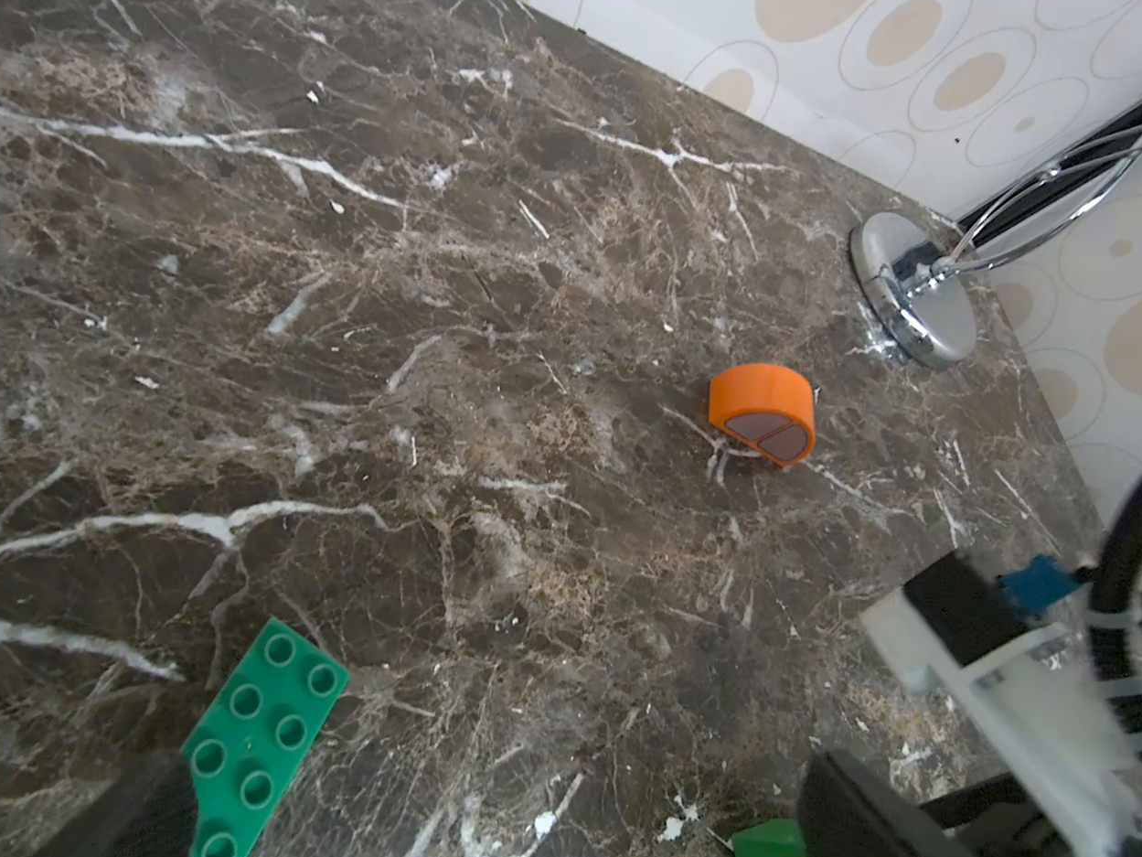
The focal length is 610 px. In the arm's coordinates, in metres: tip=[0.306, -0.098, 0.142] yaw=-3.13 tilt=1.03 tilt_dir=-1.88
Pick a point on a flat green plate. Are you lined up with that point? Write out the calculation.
Flat green plate: at (262, 750)
Where the gripper would land if lowered straight down: (301, 785)
Gap right in the picture ≈ -0.017 m
Gap up in the picture ≈ 0.009 m
Picture right, in the arm's axes = (cos(yaw), sin(yaw)) = (cos(-3.13), sin(-3.13)) = (-1.000, -0.012)
Picture up, in the arm's axes = (-sin(yaw), cos(yaw)) = (0.012, -1.000)
Move = gap right × picture right + gap up × picture up = -0.017 × (-1.000, -0.012) + 0.009 × (0.012, -1.000) = (0.017, -0.009) m
New position = tip + move = (0.306, -0.098) + (0.017, -0.009) = (0.323, -0.107) m
Distance to move = √(0.017² + (-0.009)²) = 0.019 m
Lined up (within 0.02 m)? 0.019 < 0.02, so yes
